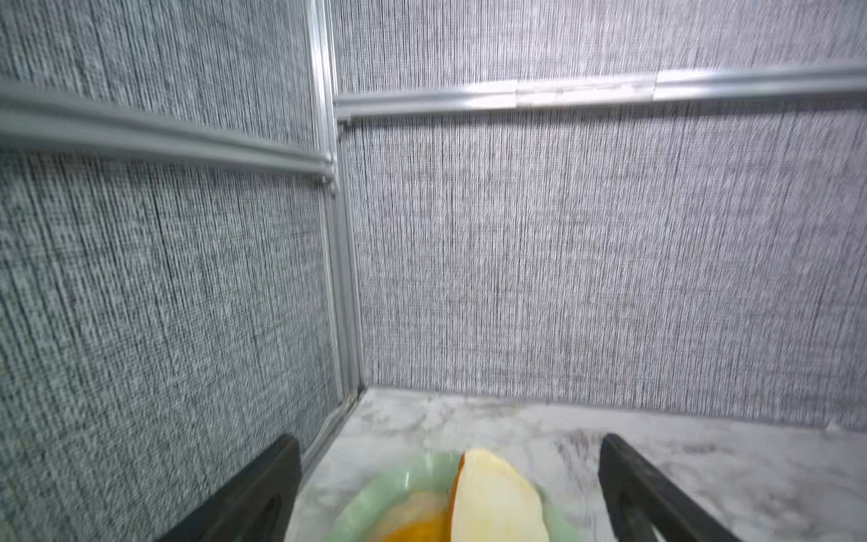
Need the left-right offset of the pale green plate at (398, 478) wrt the fingertips. No need to be exact.

For the fingers to line up with the pale green plate at (398, 478), the hand should shift 5cm to the left.

Robot, how far are your fingertips from the cream bread slice at (492, 497)? No need to be exact.

The cream bread slice at (492, 497) sits 22cm from the gripper's fingertips.

Compute the distance along the gripper's forward axis from the finger tips to the pale green plate at (398, 478). No need to be exact.

Only counting the approach direction, the pale green plate at (398, 478) is forward of the fingertip plane by 14cm.

